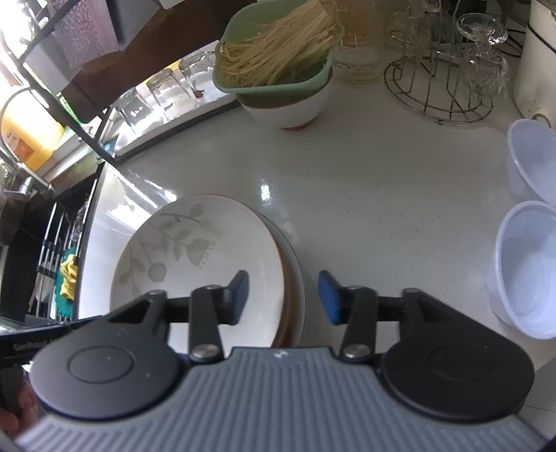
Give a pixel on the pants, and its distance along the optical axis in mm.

No pants in this image

